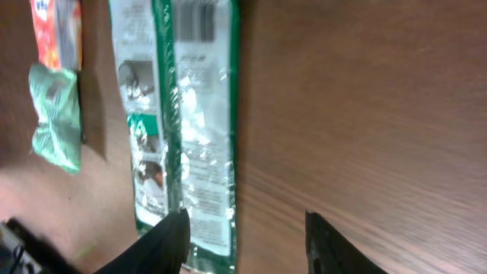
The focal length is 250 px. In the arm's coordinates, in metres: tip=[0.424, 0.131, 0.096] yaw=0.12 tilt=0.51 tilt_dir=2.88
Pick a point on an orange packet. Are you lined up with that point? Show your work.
Orange packet: pixel (56, 14)
Where the gripper would land: (305, 153)
Gap right in the picture: about -0.249 m
Gap up in the picture: about 0.115 m
Picture right, in the arm's axes = (cos(yaw), sin(yaw)) = (cos(0.12), sin(0.12)) = (0.993, 0.120)
Picture up, in the arm's axes = (-sin(yaw), cos(yaw)) = (-0.120, 0.993)
Move = gap right * picture right + gap up * picture up = -0.249 * (0.993, 0.120) + 0.115 * (-0.120, 0.993) = (-0.261, 0.084) m
Target = tip + move = (0.424, 0.131) + (-0.261, 0.084) = (0.163, 0.215) m
Distance to move = sqrt((-0.261)^2 + 0.084^2) = 0.274 m
Lined up (within 0.02 m)? 0.274 >= 0.02, so no
